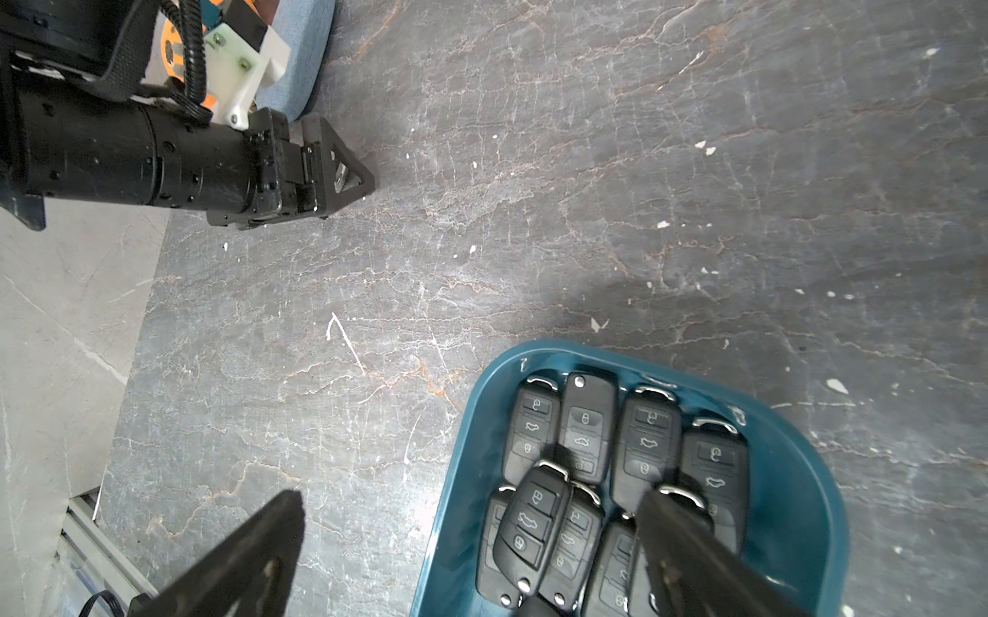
The alignment correction needed for the buttoned fob at x=495, y=587 in the gripper's frame is 12 mm right and 166 mm down.
The Euclidean distance from the gripper fingertips to the black car key at x=650, y=431 is 149 mm.
From the viewpoint of this photo, the buttoned fob at x=495, y=587 is 227 mm away.
